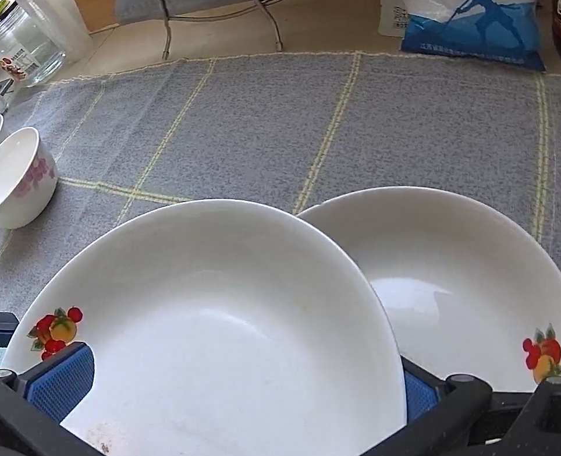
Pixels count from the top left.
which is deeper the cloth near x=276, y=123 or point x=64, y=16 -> In this photo, of the cloth near x=276, y=123 and point x=64, y=16, the more distant one is point x=64, y=16.
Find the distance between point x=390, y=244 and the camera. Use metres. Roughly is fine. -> The camera is separated from point x=390, y=244 by 0.21 metres.
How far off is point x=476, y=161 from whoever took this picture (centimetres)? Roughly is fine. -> The camera is separated from point x=476, y=161 by 24 centimetres.
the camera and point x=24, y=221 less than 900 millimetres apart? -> yes
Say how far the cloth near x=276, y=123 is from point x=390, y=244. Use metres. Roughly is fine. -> Straight-line distance, the cloth near x=276, y=123 to point x=390, y=244: 0.15 metres.
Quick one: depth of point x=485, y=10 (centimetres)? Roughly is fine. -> Relative to the camera, point x=485, y=10 sits at a depth of 25 centimetres.
